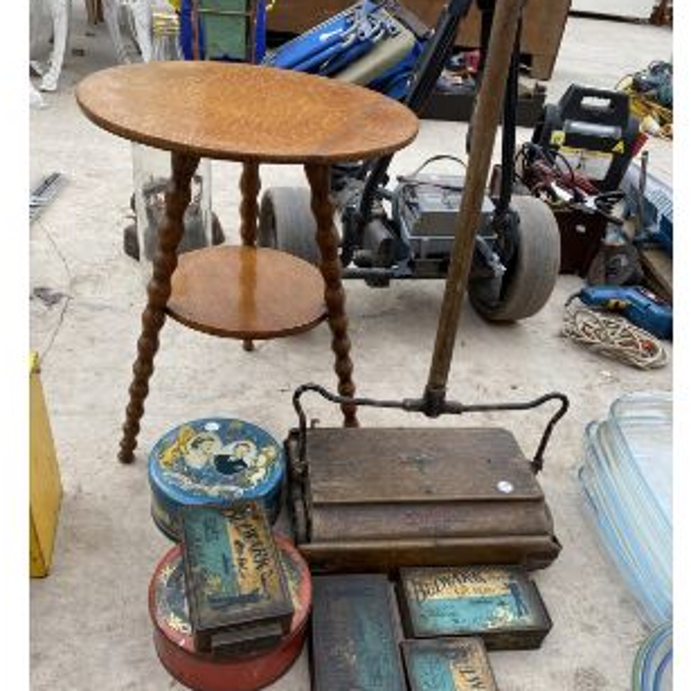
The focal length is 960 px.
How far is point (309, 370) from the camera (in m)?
1.708
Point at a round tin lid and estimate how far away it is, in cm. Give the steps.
Pixel: (176, 595)
Edge pixels: (151, 604), (309, 584)
Apparent span = √((309 - 151)² + (604 - 584)²) = 159 px
Real span ≈ 18.8 cm
Depth = focal length × real span / apparent span = 960 × 18.8 / 159 = 113.5 cm
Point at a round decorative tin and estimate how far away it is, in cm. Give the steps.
Pixel: (230, 667)
Edge pixels: (154, 633), (304, 629)
Apparent span = √((304 - 154)² + (633 - 629)²) = 150 px
Real span ≈ 17.8 cm
Depth = focal length × real span / apparent span = 960 × 17.8 / 150 = 113.9 cm
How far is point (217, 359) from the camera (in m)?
1.705
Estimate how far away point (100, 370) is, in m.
1.641
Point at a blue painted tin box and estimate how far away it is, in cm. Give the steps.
Pixel: (473, 604)
Edge pixels: (399, 593), (548, 615)
Apparent span = √((548 - 399)² + (615 - 593)²) = 151 px
Real span ≈ 19.5 cm
Depth = focal length × real span / apparent span = 960 × 19.5 / 151 = 124.0 cm
